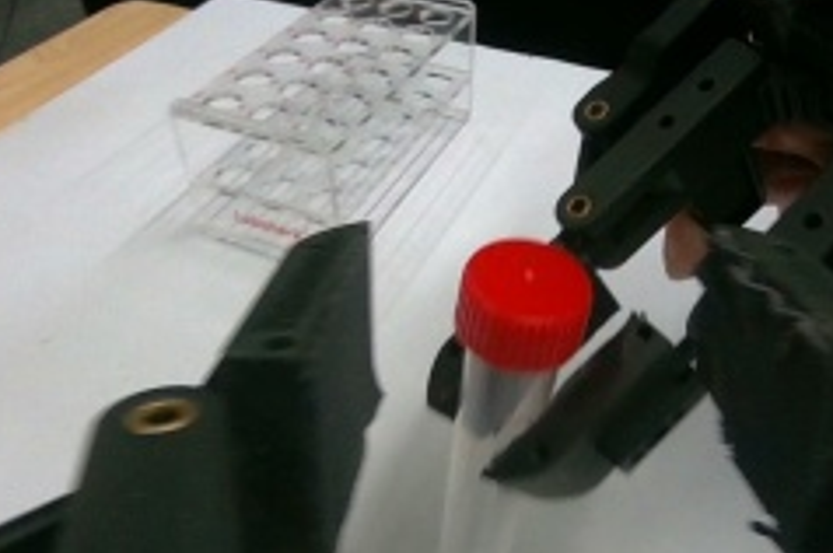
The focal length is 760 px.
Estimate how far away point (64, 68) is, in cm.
52.9
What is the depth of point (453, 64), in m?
0.49
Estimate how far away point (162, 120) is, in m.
0.45
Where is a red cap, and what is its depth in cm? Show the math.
Location: (526, 285)
Endpoints: (459, 295), (587, 316)
Size in pixels = sqrt((587 - 459)^2 + (316 - 295)^2) = 130 px
Real size ≈ 2.0 cm
Distance from the camera = focal length * real size / size in pixels = 760 * 2.0 / 130 = 11.7 cm
